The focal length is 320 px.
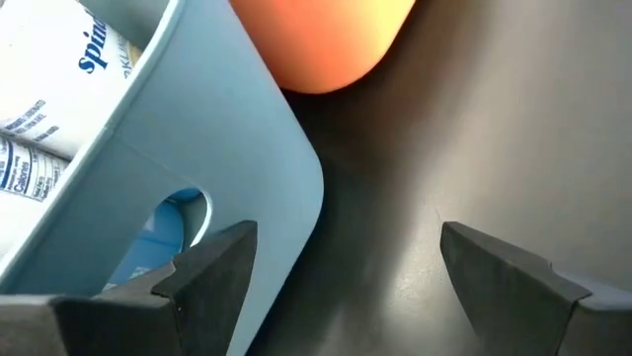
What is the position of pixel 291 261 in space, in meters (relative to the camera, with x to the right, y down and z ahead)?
(-0.013, 0.039, 0.155)

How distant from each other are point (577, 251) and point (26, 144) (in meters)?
0.218

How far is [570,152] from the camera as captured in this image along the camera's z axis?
130 mm

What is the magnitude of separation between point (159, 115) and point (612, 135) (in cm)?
16.3

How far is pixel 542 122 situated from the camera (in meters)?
0.139

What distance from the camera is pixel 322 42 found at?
0.486 feet

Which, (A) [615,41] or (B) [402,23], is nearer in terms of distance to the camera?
(A) [615,41]

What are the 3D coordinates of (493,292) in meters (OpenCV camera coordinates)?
(0.043, 0.027, 0.078)

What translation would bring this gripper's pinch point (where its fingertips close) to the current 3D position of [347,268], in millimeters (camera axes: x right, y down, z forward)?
(3, 22, 41)

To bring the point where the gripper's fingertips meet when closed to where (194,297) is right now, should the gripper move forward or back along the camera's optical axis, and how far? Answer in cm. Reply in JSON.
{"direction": "back", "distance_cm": 4.4}

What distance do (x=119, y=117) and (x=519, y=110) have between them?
15.6 cm

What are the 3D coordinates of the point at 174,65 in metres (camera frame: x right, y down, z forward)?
(-0.031, -0.025, 0.068)

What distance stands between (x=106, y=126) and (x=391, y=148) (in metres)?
0.130

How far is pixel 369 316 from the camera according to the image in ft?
0.454

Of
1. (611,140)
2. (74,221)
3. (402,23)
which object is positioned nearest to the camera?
(74,221)

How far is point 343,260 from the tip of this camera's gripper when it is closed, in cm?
4.7

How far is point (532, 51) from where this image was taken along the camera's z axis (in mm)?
152

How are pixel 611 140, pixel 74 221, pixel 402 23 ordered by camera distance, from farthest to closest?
pixel 402 23, pixel 611 140, pixel 74 221

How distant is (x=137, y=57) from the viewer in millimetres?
141

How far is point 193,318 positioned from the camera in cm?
6.6

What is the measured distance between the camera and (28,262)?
0.058m

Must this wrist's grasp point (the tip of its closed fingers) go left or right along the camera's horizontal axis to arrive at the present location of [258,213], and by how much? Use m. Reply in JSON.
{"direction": "left", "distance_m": 0.032}

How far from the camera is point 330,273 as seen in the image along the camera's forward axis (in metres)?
0.153

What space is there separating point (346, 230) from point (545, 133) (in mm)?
98

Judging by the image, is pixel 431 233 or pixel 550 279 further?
pixel 431 233

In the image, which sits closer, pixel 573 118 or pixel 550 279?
pixel 550 279
